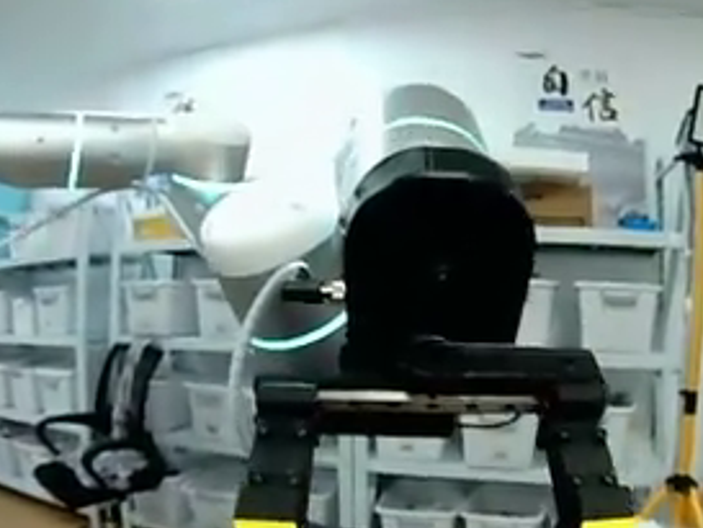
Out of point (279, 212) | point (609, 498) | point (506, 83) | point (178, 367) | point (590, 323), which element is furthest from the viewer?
point (178, 367)

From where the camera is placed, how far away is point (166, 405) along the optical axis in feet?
7.143

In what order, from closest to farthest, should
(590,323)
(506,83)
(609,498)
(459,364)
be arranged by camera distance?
(609,498) < (459,364) < (590,323) < (506,83)

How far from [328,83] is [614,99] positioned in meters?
1.376

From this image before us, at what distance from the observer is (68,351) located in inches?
111.92

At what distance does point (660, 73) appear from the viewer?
214.8cm

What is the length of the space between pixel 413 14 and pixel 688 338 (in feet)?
6.641

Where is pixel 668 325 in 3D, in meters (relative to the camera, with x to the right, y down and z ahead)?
(1.213, 0.202, 1.834)

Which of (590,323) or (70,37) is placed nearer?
(590,323)

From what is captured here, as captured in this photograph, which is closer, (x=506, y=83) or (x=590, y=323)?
(x=590, y=323)

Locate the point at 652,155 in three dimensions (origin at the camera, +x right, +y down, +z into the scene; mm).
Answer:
(1295, -533, 2118)

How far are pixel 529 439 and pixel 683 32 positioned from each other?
2079 mm

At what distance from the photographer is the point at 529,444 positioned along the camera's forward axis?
1.665 m

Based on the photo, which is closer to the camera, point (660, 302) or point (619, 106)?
point (660, 302)

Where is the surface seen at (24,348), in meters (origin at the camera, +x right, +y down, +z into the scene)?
(-2.099, 0.423, 2.982)

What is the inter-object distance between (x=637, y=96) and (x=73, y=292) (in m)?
2.837

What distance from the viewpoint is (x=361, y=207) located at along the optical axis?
0.588 ft

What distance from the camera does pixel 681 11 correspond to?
2.129m

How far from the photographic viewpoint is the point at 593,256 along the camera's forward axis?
2094 millimetres

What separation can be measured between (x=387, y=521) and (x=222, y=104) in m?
2.275

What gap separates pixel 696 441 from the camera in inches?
73.17

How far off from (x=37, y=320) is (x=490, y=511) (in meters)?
2.452

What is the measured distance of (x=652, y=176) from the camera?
2106 millimetres
